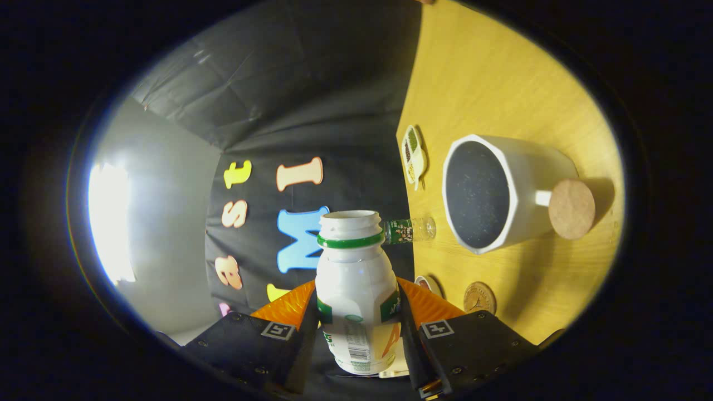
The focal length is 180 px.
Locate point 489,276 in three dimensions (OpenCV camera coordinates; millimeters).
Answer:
(155, 95, 164)

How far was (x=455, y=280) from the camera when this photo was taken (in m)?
0.27

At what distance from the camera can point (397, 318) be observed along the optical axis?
0.10 meters

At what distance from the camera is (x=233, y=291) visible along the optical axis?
0.77 metres

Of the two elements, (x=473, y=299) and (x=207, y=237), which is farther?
(x=207, y=237)

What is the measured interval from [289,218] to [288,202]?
3.74 inches

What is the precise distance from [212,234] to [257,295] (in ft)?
1.86

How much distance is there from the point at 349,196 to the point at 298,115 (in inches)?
21.95

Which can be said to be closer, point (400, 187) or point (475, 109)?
point (475, 109)

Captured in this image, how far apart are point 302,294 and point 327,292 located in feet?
0.09

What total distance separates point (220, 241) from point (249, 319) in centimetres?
117.8

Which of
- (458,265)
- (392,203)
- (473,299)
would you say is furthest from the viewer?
(392,203)

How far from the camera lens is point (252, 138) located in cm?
90.9

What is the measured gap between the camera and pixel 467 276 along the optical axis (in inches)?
8.90

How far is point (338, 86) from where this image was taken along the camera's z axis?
629 mm

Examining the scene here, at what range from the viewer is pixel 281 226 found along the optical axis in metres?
0.85

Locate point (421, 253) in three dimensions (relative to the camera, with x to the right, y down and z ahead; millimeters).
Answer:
(181, 154, 504)

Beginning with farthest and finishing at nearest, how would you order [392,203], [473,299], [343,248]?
[392,203]
[473,299]
[343,248]

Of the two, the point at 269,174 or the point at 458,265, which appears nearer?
the point at 458,265

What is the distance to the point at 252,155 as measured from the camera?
3.189 feet

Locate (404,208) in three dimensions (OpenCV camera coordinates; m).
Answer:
(0.194, 0.002, 0.794)

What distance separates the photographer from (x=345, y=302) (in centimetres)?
8.8

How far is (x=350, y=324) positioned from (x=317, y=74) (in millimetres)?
860
